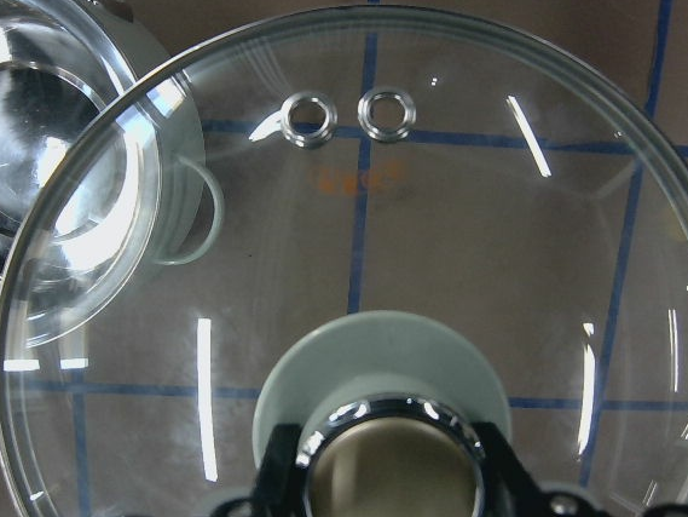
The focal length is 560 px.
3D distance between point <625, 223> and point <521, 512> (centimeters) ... 36
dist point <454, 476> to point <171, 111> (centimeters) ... 14
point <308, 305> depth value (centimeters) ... 45
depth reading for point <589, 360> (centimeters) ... 48
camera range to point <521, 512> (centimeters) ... 11
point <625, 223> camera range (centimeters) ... 42
